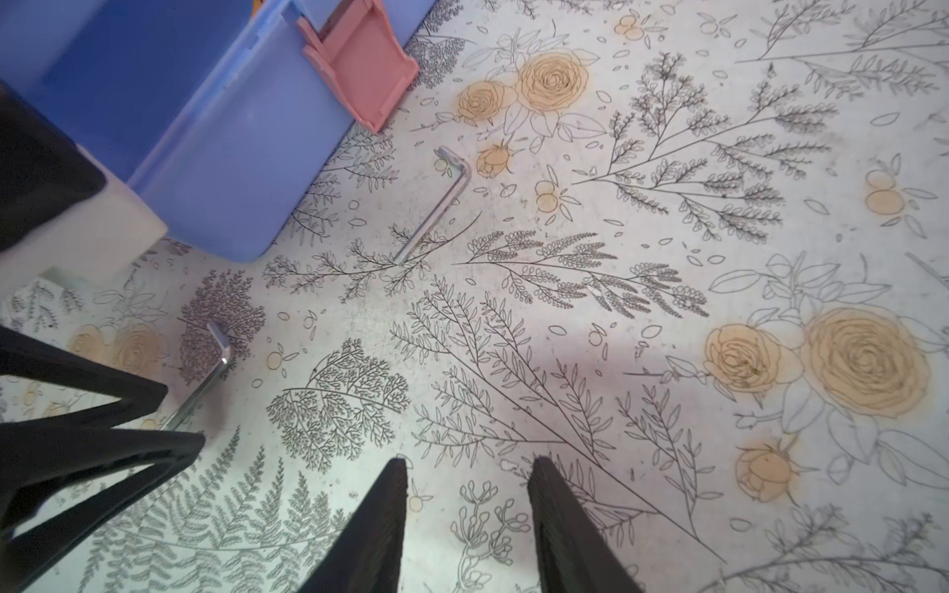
> In the tool frame, what's the up-or-down component of the offset to the pink latch near <357, 56> from the tool axis?
Up by 4.4 in
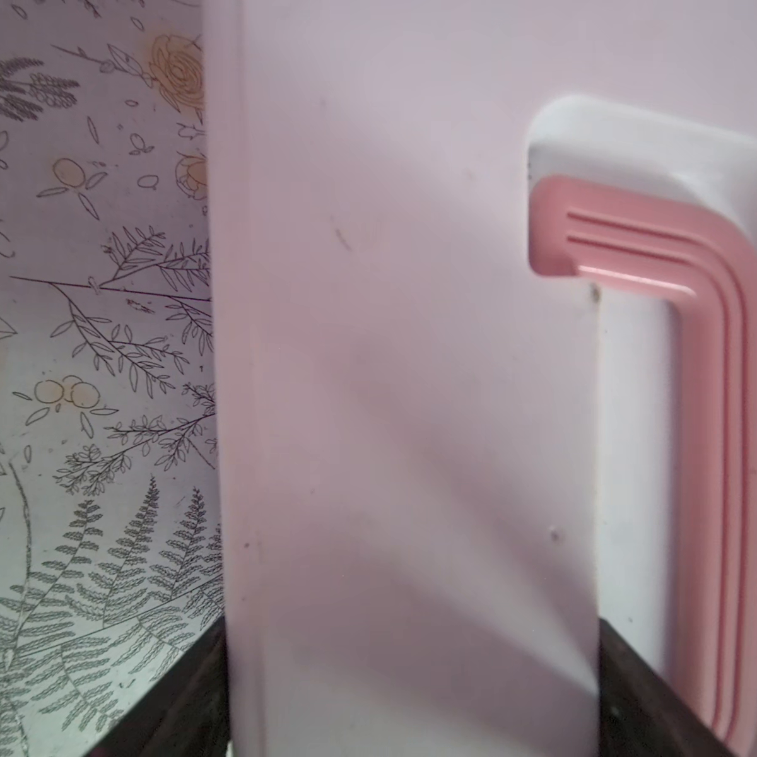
> In the tool frame, what's the up-or-down component of the offset to the pink handle near <647, 245> from the tool axis?
Up by 3.0 in
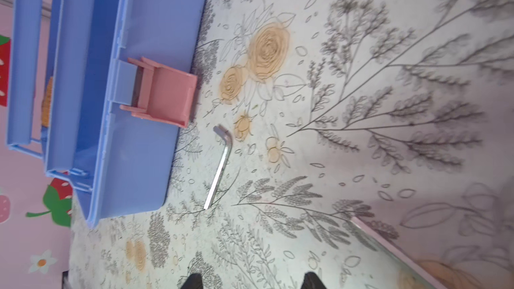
> In the tool frame, what's the up-or-down component of the offset to the pink latch near <165, 89> from the tool axis?
Up by 1.8 in
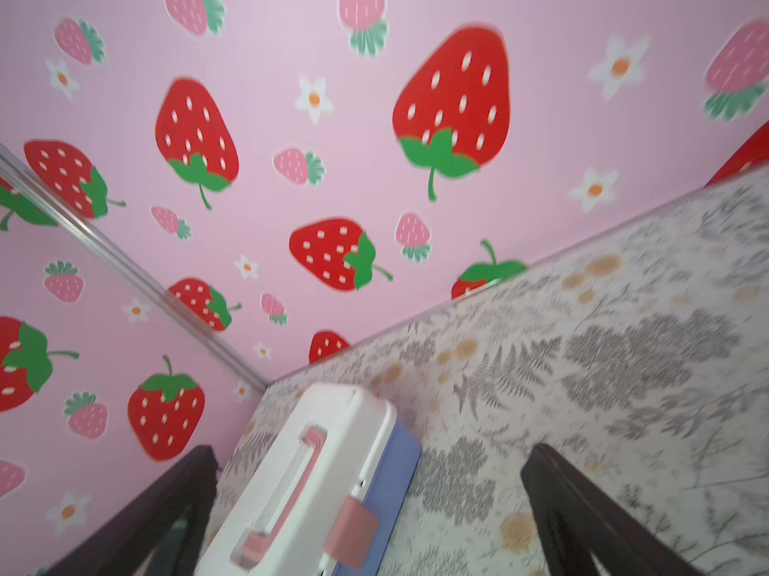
> In the tool frame, what's the up-or-down component of the offset to the pink handle near <259, 541> from the tool axis?
Down by 11.1 in
